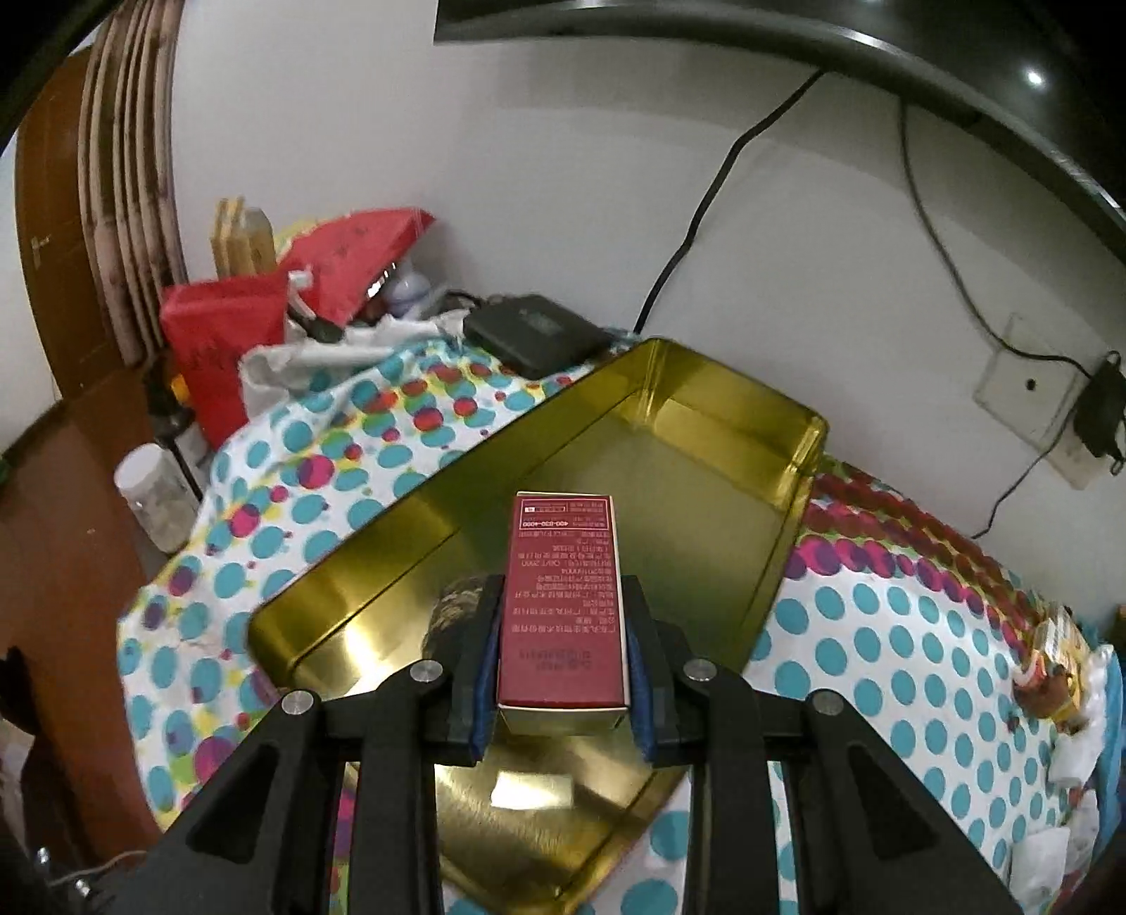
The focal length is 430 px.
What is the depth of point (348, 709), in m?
0.069
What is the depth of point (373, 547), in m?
0.178
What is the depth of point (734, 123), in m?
0.233
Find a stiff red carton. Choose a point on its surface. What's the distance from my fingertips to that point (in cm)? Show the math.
Where the fingertips would meet: at (564, 598), depth ≈ 12.9 cm
Stiff red carton: at (561, 681), depth ≈ 8.4 cm
Forward = object depth − fingertip depth = 8.4 − 12.9 = -4.5 cm
Right of the fingertips ≈ -0.1 cm
Down from the fingertips ≈ 0.6 cm
Total distance = √(forward² + right² + down²) = √((-4.5)² + (-0.1)² + 0.6²) = 4.5 cm
